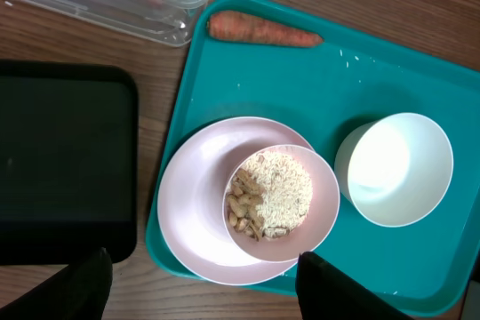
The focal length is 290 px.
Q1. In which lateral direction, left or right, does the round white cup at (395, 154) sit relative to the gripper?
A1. Right.

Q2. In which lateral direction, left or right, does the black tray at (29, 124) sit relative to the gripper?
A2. Left.

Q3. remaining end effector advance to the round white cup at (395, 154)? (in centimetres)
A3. 23.4 centimetres.

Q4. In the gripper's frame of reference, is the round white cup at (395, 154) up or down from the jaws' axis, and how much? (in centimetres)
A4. Down: 6.8 centimetres.

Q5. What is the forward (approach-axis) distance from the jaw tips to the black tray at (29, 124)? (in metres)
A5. 0.203 metres.

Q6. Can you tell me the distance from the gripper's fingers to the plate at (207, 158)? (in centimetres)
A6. 21.2 centimetres.

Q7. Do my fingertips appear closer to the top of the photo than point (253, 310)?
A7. Yes.

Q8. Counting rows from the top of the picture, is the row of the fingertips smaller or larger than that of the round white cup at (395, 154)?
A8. Larger.

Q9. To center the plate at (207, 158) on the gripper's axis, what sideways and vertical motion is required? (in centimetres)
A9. Right: 0.3 centimetres and down: 5.9 centimetres.

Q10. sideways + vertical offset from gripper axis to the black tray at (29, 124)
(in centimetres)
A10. Left: 17.5 centimetres and down: 2.1 centimetres.

